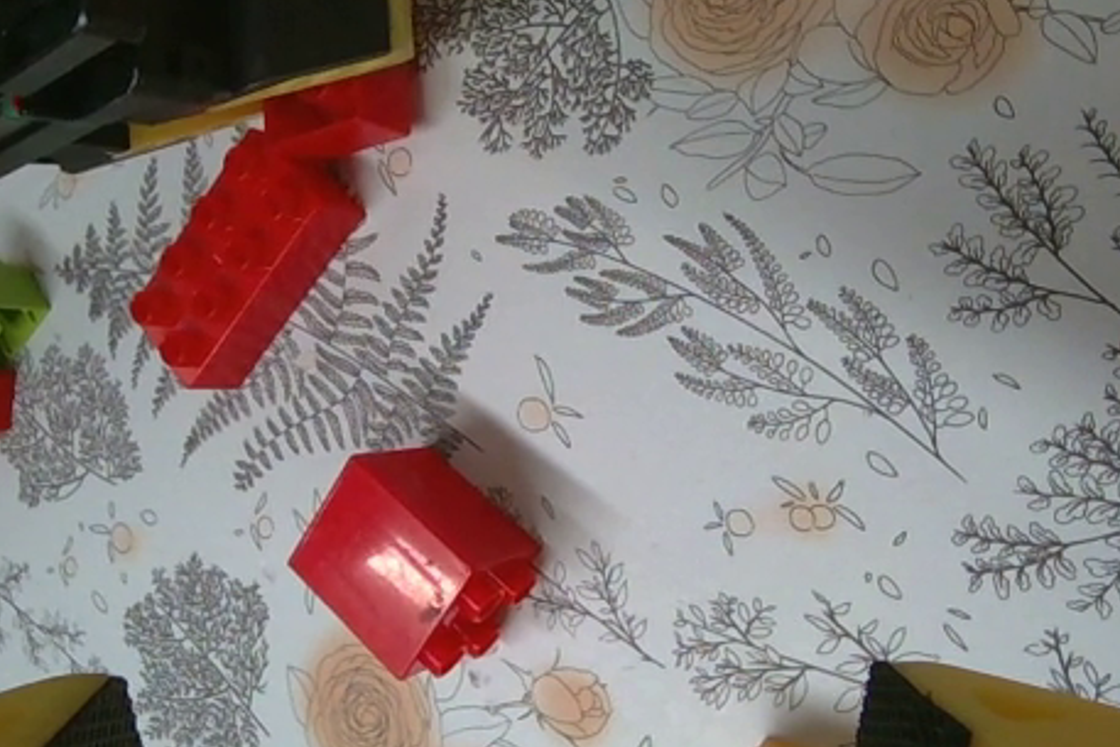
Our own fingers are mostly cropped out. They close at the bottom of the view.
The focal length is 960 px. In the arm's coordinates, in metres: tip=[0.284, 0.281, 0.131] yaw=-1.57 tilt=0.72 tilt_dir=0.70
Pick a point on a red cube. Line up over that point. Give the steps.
Red cube: pixel (422, 569)
Where the gripper would land: (774, 562)
Offset right in the picture: about -0.064 m
Offset up in the picture: about 0.000 m
Picture right, in the arm's axes = (cos(yaw), sin(yaw)) = (cos(-1.57), sin(-1.57)) = (0.001, -1.000)
Picture up, in the arm's axes = (-sin(yaw), cos(yaw)) = (1.000, 0.001)
Move = offset right * picture right + offset up * picture up = -0.064 * (0.001, -1.000) + 0.000 * (1.000, 0.001) = (0.000, 0.064) m
New position = tip + move = (0.284, 0.281) + (0.000, 0.064) = (0.284, 0.345) m
Length of the move = sqrt(0.000^2 + 0.064^2) = 0.064 m
Lined up to begin with (within 0.02 m)? 0.064 >= 0.02, so no
